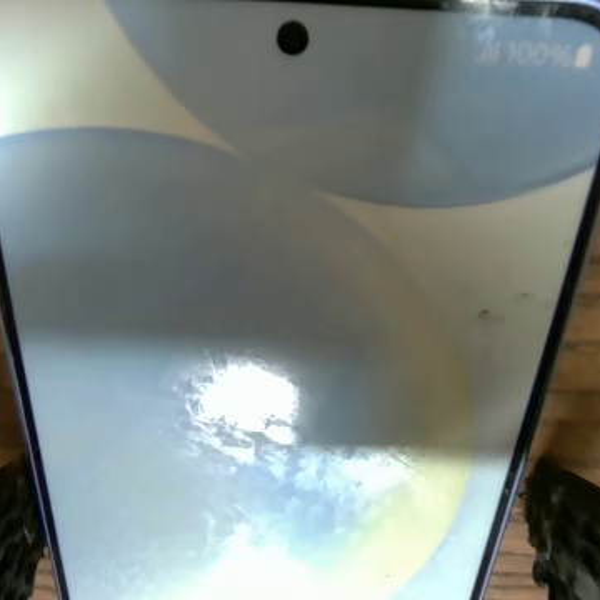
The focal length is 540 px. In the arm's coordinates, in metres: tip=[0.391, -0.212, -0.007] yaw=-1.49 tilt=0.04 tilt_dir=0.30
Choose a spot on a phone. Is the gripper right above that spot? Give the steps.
Phone: at (294, 180)
Going straight down, the gripper lands at: (287, 492)
Gap right in the picture ~ 0.000 m
Gap up in the picture ~ 0.056 m
Picture right, in the arm's axes = (cos(yaw), sin(yaw)) = (cos(-1.49), sin(-1.49)) = (0.081, -0.997)
Picture up, in the arm's axes = (-sin(yaw), cos(yaw)) = (0.997, 0.081)
Move = gap right * picture right + gap up * picture up = 0.000 * (0.081, -0.997) + 0.056 * (0.997, 0.081) = (0.056, 0.005) m
Goal = tip + move = (0.391, -0.212) + (0.056, 0.005) = (0.447, -0.207) m
Length of the move = sqrt(0.056**2 + 0.005**2) = 0.056 m
Lined up (within 0.02 m)? 0.056 >= 0.02, so no
